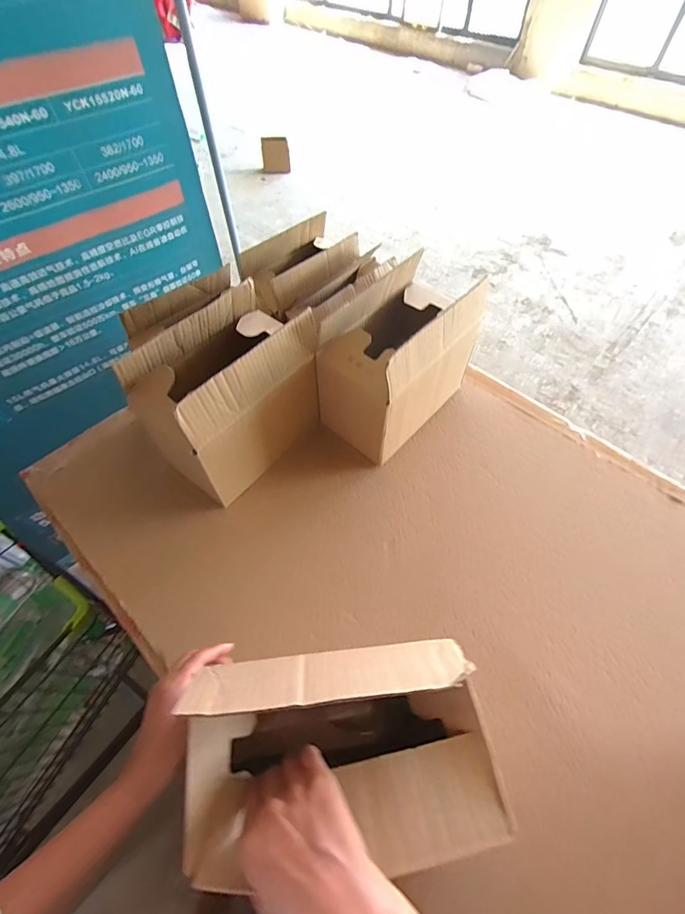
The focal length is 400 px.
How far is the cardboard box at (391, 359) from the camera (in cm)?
61.3
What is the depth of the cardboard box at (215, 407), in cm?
57.9
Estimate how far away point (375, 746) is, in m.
0.274
